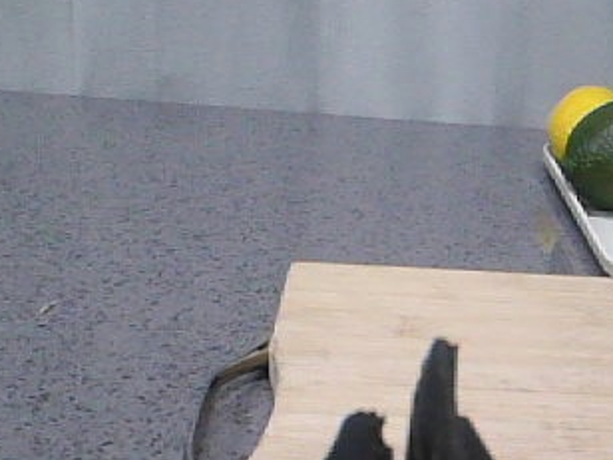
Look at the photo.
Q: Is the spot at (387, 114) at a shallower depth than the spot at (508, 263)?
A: no
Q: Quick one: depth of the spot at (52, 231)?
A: In camera coordinates, the spot at (52, 231) has a depth of 48.9 cm.
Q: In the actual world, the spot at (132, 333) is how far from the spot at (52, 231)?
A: From the spot at (132, 333) to the spot at (52, 231) it is 12.7 cm.
